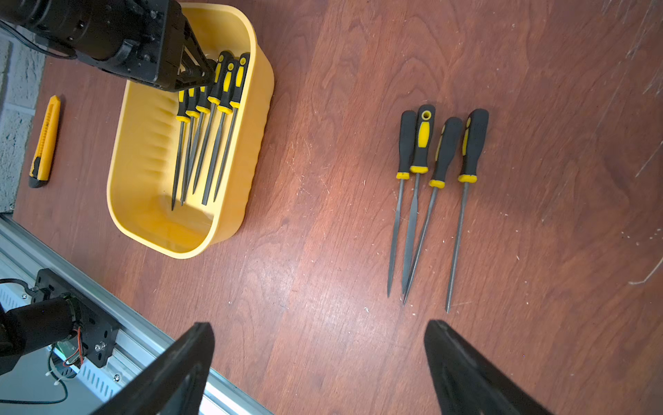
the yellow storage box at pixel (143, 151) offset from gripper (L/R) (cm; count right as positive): -23.0
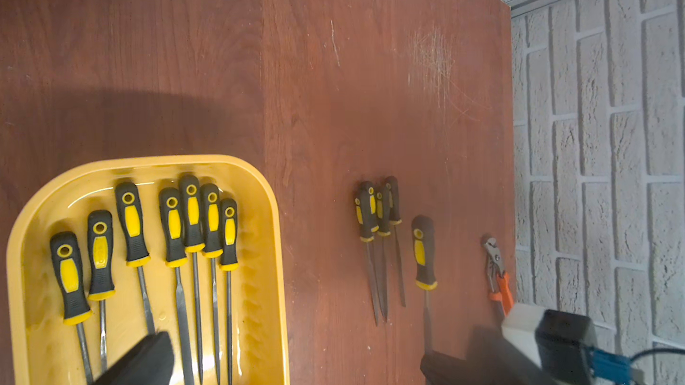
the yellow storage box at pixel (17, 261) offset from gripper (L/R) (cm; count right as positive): -16.7
